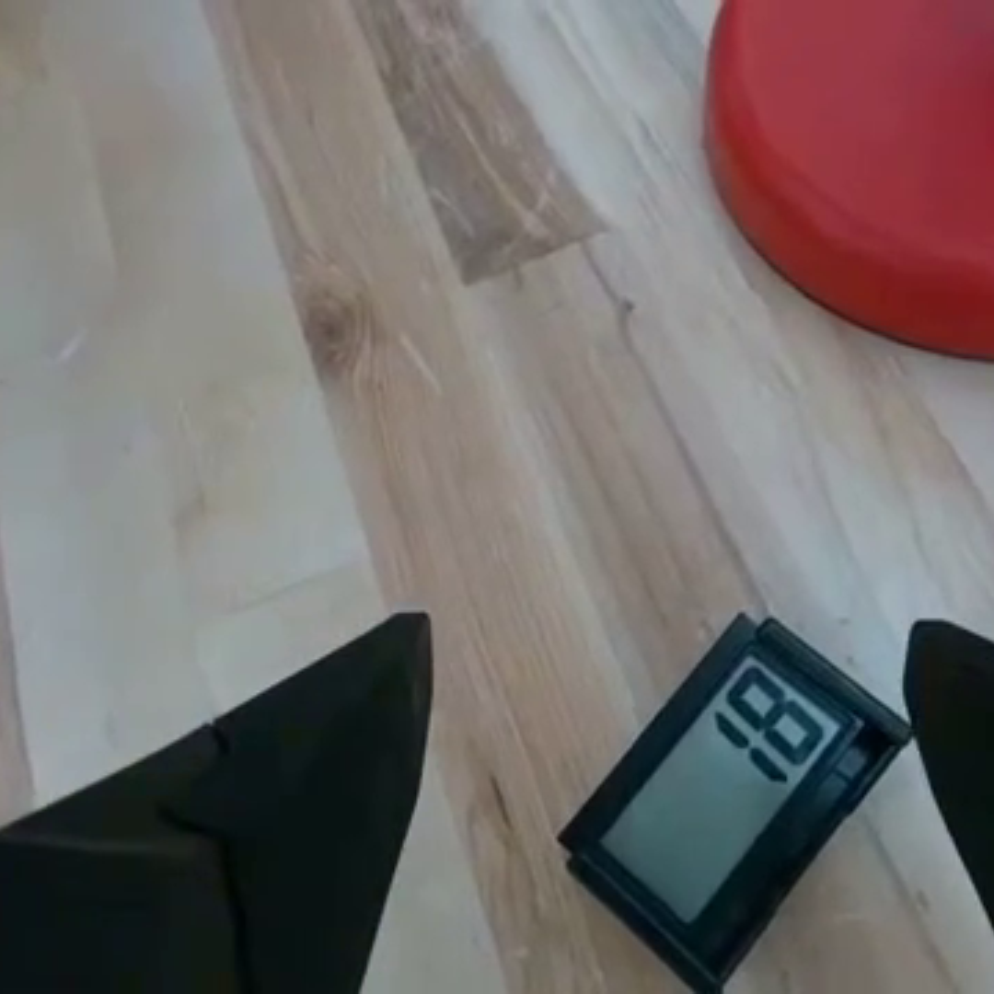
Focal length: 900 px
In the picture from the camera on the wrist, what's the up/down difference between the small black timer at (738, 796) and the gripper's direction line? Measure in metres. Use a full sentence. In the tool frame, the up-or-down offset from the tool line to the small black timer at (738, 796) is 0.055 meters down.
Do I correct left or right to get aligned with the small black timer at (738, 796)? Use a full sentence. For alignment with the small black timer at (738, 796), the direction of travel is right.
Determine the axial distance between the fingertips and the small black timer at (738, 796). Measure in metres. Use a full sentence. To be level with the small black timer at (738, 796), the gripper must still advance 0.043 meters.
